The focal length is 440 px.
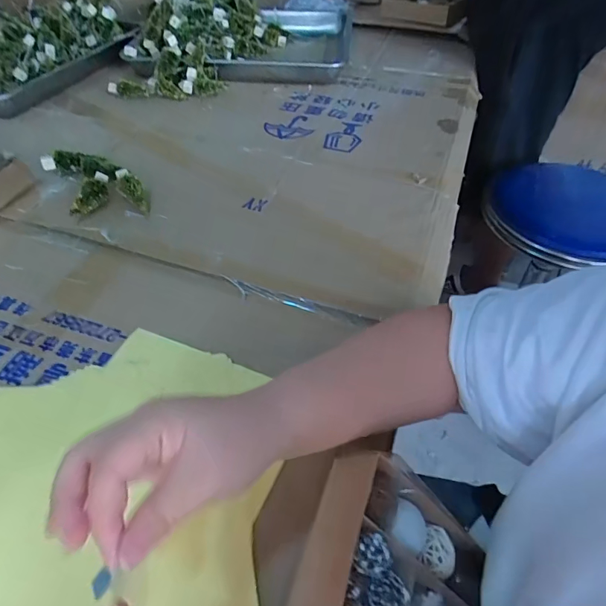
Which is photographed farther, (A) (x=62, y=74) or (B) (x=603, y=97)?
(B) (x=603, y=97)

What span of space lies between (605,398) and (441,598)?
0.191 meters

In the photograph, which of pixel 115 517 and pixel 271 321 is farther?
pixel 271 321

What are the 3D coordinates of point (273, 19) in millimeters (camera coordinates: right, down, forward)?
(-72, -687, 1054)

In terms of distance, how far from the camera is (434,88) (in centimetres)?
82.0

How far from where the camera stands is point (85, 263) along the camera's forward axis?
506 mm

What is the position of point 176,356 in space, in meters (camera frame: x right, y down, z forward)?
(-0.118, 0.050, 0.410)

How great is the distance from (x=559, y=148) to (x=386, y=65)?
2.272ft

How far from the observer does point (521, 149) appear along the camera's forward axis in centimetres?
97.6

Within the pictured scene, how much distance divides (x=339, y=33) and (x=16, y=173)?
2.604 feet

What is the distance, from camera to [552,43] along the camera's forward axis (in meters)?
0.794

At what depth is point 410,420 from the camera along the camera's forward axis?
0.341 meters

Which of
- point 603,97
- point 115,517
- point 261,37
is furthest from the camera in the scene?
point 603,97

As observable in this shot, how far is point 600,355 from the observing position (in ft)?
0.770

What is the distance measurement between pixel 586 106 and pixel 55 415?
60.92 inches

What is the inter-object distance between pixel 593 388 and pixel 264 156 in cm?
54.0

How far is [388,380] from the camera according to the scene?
323 millimetres

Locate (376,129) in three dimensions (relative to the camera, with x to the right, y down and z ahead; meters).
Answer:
(0.122, -0.290, 0.728)

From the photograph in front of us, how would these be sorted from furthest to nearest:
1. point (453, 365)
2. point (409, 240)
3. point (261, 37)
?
point (261, 37) → point (409, 240) → point (453, 365)

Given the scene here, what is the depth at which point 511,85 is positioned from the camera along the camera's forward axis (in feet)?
2.790

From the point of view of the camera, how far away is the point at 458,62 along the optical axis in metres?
0.889

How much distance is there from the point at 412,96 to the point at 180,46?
1.478 ft

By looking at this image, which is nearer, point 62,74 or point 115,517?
point 115,517
